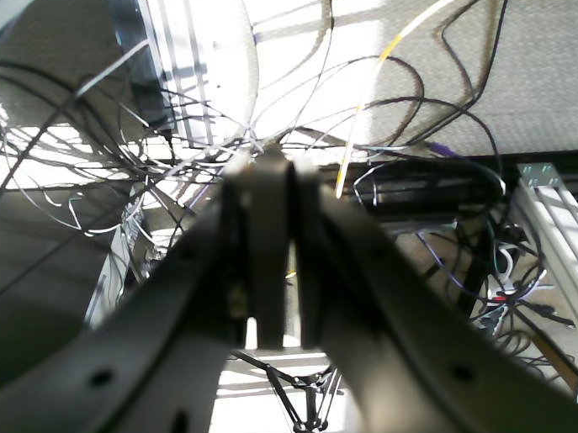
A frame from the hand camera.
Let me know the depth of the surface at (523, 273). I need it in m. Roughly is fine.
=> Roughly 0.96 metres from the viewpoint.
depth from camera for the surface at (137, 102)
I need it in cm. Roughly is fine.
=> About 64 centimetres from the camera.
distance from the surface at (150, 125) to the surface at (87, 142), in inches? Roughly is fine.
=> 7 inches or so.
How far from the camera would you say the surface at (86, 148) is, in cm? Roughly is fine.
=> The depth is 77 centimetres.
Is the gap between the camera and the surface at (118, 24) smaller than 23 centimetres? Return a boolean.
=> False
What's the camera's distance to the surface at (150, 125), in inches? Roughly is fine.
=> Close to 26 inches.
